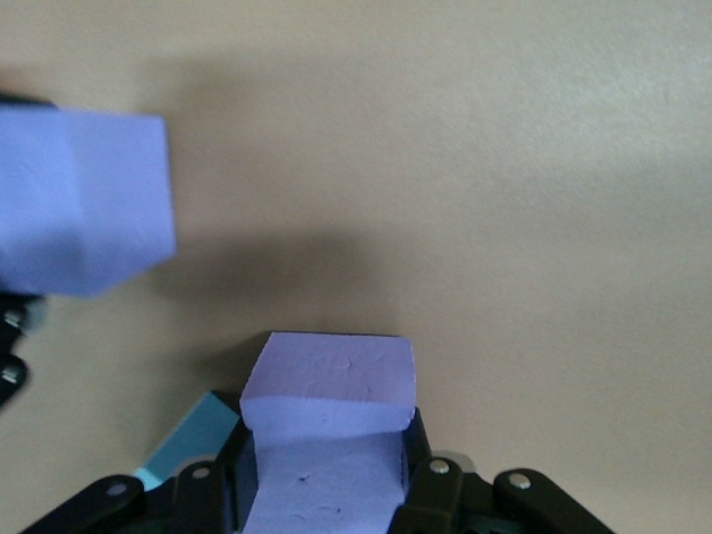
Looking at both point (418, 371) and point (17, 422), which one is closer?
point (418, 371)

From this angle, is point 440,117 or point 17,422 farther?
point 17,422

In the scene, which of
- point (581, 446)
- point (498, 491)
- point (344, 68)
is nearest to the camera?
point (498, 491)

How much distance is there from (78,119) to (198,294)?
3.47 inches

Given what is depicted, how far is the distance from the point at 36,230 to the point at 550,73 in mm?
194

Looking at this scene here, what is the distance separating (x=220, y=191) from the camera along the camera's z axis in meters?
0.192

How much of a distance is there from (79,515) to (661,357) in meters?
0.218

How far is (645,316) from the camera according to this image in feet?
0.619

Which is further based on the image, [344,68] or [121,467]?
[121,467]

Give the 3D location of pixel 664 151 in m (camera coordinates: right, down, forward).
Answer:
(0.126, -0.047, 0.176)

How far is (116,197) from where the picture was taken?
155mm

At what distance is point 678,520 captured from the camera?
204 millimetres

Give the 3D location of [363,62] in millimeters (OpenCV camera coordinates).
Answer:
(3, -84, 180)

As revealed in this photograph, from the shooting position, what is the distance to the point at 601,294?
18.8 centimetres

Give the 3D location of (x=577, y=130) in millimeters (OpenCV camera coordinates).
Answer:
(91, -56, 178)

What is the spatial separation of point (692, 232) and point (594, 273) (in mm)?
42

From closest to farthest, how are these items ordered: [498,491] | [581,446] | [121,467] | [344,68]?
1. [498,491]
2. [344,68]
3. [581,446]
4. [121,467]

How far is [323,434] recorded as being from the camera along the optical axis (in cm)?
14.0

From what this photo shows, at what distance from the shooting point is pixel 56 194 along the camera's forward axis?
0.444ft

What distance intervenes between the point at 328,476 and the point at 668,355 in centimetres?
15.8

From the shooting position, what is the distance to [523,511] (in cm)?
9.6

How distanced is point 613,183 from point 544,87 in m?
0.049

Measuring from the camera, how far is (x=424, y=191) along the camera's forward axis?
186 millimetres
